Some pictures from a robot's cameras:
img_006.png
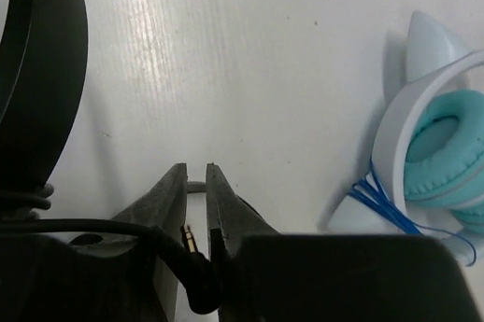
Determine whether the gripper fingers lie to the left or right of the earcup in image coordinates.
left
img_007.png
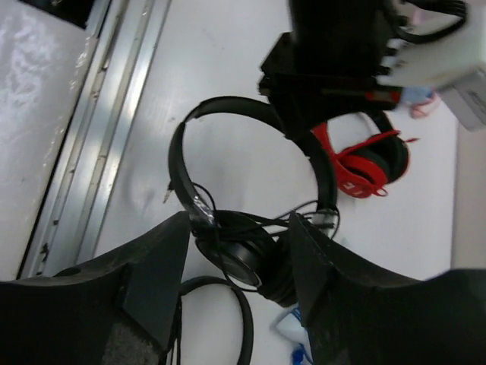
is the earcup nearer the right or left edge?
right
